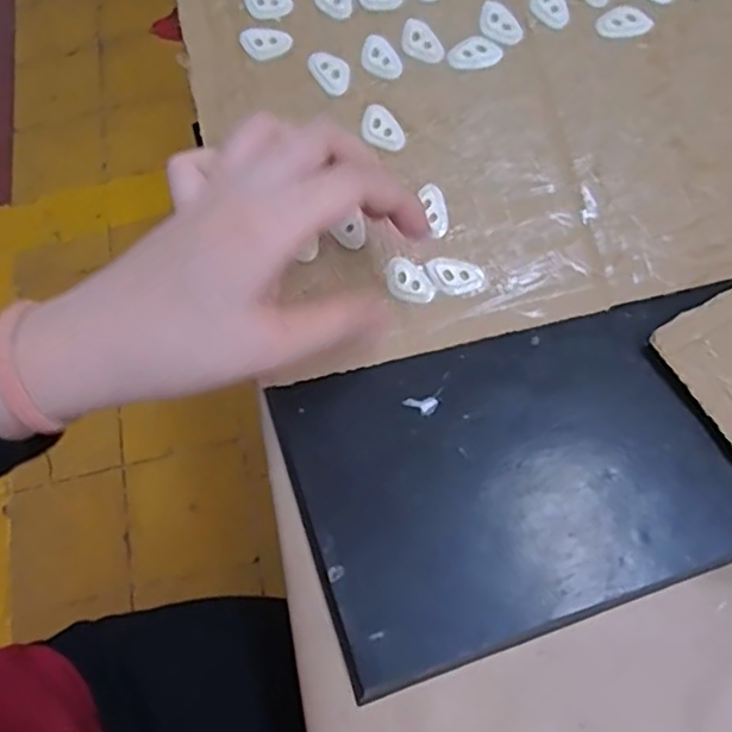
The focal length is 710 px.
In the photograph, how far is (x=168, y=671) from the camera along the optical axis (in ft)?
1.538

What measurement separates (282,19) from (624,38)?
17.0 cm

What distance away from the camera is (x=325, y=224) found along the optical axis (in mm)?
251

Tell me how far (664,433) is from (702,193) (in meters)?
0.115

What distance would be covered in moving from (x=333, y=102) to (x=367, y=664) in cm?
25.5

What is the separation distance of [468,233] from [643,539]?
152 mm

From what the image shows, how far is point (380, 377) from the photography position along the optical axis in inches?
12.54

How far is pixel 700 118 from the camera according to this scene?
0.332m

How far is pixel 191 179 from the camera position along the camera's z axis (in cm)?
27.8

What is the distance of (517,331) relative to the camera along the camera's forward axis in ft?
1.047

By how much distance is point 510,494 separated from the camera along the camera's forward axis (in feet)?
0.957

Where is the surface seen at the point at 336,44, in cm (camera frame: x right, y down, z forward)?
(-1.5, -16.2, 35.3)

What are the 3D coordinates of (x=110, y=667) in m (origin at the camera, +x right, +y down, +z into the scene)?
(-0.171, 0.201, 0.469)

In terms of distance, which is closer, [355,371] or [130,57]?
[355,371]

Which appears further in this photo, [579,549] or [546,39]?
[546,39]

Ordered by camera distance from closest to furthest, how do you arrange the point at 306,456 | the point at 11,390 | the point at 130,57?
1. the point at 11,390
2. the point at 306,456
3. the point at 130,57

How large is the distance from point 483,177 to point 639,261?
0.265ft

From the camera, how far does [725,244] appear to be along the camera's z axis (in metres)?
0.319

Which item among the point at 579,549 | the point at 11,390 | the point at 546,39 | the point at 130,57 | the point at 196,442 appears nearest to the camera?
the point at 11,390

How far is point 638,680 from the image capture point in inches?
11.10

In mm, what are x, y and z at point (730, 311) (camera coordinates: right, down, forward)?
(155, -23, 304)

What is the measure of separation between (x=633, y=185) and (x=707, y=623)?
0.192 metres

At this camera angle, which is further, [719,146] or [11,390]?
[719,146]
